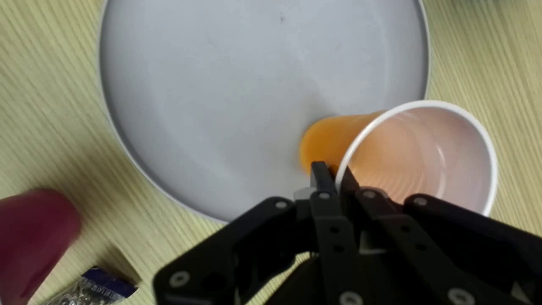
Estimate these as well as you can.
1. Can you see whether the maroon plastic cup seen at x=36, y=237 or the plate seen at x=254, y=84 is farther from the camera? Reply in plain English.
For the maroon plastic cup seen at x=36, y=237 versus the plate seen at x=254, y=84, the deeper object is the plate.
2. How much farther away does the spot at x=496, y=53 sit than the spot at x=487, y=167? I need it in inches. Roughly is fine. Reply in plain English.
Behind the spot at x=487, y=167, at a greater camera distance, sits the spot at x=496, y=53, by 5 inches.
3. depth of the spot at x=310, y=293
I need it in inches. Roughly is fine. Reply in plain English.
The picture puts the spot at x=310, y=293 at a depth of 3 inches.
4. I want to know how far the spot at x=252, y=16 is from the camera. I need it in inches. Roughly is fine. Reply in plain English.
From the lens, the spot at x=252, y=16 is about 10 inches away.
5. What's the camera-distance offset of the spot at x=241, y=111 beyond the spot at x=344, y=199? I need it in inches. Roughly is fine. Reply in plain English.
With the spot at x=344, y=199 set to zero depth, the spot at x=241, y=111 sits at 5 inches.
